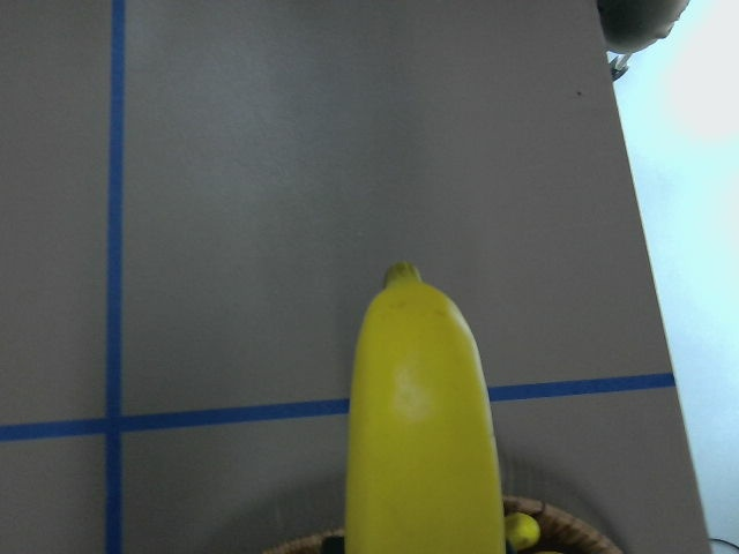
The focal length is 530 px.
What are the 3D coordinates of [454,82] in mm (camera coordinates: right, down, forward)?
(68, -154, 426)

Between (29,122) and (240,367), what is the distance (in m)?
0.232

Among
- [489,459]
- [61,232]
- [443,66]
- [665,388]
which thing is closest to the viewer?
[489,459]

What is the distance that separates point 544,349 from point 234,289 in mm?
227

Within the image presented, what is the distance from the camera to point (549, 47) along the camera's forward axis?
17.48 inches

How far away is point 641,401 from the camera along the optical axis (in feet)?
1.280

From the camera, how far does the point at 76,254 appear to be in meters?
0.365

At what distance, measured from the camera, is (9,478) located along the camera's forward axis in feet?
1.088

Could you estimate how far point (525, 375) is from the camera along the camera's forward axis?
383 millimetres

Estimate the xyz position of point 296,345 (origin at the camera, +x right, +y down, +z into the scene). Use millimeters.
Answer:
(-51, 49, 369)

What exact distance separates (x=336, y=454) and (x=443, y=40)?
0.330 meters

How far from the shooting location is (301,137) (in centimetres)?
40.1

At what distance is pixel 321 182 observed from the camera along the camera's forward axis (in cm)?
39.6

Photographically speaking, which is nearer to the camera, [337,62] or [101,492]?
[101,492]

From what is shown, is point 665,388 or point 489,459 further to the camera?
point 665,388

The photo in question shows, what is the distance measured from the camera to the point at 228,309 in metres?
0.369

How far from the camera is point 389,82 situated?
419 mm

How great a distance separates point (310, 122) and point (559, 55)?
218mm

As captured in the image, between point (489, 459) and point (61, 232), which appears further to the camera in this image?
point (61, 232)

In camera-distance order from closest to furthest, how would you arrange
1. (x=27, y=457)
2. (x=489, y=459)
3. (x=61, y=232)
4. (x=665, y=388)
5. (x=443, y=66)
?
(x=489, y=459), (x=27, y=457), (x=61, y=232), (x=665, y=388), (x=443, y=66)

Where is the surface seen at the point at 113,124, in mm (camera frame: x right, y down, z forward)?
(-186, -110, 386)

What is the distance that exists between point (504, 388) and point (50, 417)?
0.304 metres

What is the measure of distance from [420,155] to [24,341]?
12.00 inches
